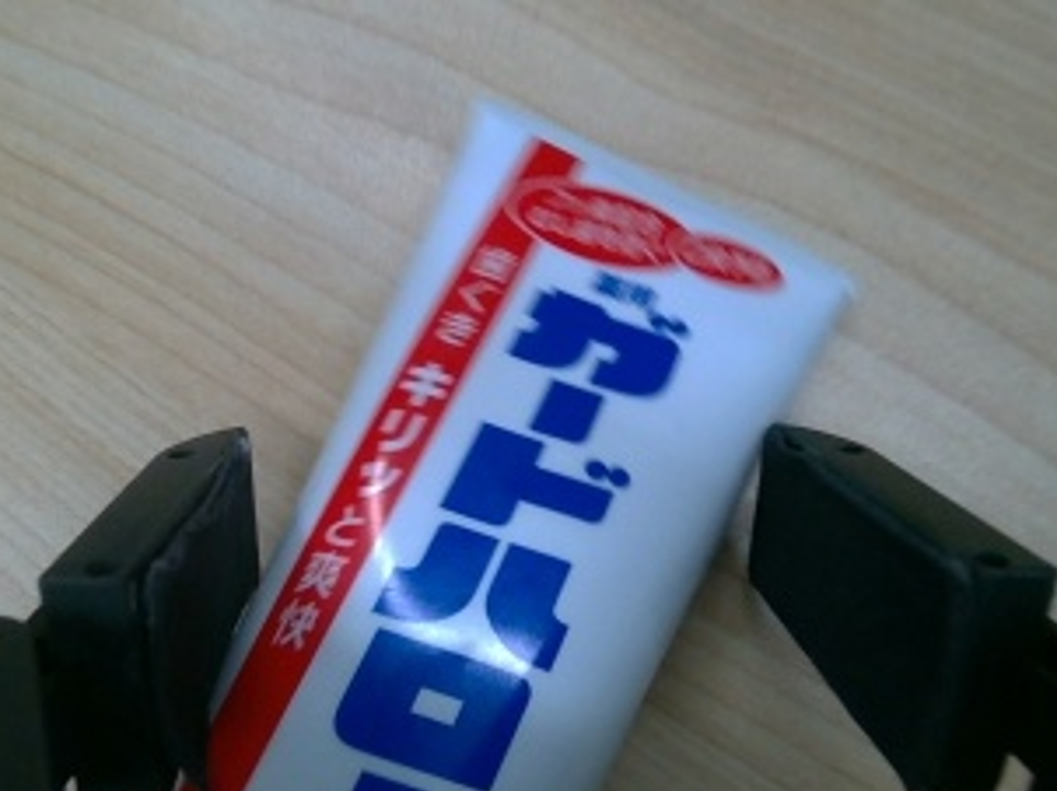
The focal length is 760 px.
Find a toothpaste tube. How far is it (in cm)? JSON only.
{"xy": [607, 327], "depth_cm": 9.9}
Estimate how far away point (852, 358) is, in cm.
11.5
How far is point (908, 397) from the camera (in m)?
0.113
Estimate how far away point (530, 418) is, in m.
0.095
